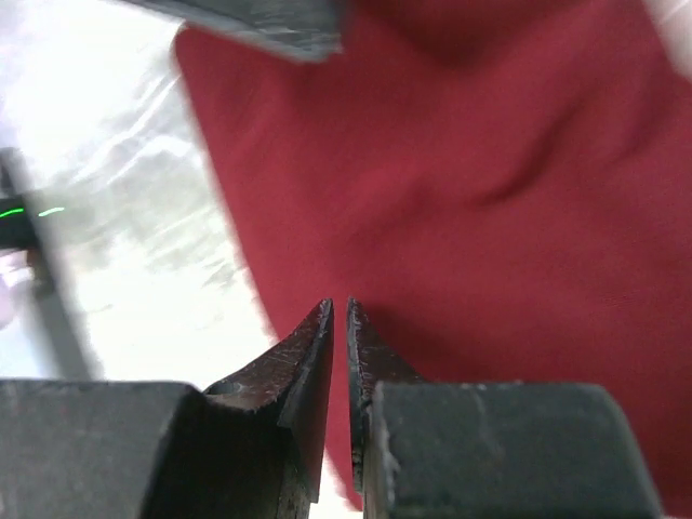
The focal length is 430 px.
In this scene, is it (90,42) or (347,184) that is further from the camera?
(90,42)

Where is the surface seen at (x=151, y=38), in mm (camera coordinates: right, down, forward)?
(-152, -164, 315)

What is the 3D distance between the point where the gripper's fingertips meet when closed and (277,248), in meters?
0.09

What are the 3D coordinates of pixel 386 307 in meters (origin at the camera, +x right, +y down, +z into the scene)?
(0.014, 0.022, 0.189)

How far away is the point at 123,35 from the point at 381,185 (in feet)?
0.97

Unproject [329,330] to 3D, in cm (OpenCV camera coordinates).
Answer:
(-0.7, 1.9, 11.4)

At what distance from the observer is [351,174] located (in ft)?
0.63

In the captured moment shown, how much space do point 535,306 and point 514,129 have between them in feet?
0.21

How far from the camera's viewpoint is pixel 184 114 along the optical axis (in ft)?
0.98

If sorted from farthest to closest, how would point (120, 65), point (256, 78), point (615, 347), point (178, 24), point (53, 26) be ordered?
point (53, 26) > point (120, 65) > point (178, 24) > point (256, 78) > point (615, 347)

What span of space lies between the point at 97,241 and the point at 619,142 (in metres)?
0.45

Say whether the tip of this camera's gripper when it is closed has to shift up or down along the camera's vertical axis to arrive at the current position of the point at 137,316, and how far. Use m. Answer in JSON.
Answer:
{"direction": "down", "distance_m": 0.036}

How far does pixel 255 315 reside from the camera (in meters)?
0.28

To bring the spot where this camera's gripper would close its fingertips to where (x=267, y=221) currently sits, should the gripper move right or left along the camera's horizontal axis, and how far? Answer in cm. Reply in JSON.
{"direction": "left", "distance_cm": 4.2}

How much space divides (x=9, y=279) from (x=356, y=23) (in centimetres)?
59.5

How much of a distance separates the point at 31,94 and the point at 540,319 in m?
0.61

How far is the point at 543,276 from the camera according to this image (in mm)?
152

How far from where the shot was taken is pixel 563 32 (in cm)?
13.7

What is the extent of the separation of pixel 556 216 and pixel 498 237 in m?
0.02

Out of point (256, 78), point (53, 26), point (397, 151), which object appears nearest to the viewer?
point (397, 151)

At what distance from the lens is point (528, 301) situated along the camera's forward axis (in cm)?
15.6

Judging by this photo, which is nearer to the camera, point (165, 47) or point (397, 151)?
point (397, 151)

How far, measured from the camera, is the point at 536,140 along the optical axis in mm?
147

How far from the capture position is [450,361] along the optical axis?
174 mm

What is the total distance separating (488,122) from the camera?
0.512 feet

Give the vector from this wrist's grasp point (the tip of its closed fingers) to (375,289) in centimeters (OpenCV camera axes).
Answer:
(1.5, -0.4, 4.2)
